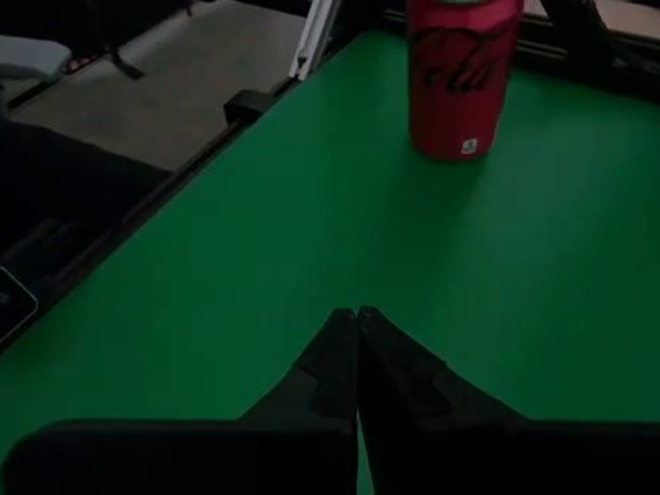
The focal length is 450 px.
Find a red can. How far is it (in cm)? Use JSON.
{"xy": [462, 32], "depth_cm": 25.9}
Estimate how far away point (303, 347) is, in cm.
25.0
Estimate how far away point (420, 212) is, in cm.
30.6
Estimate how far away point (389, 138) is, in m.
0.35
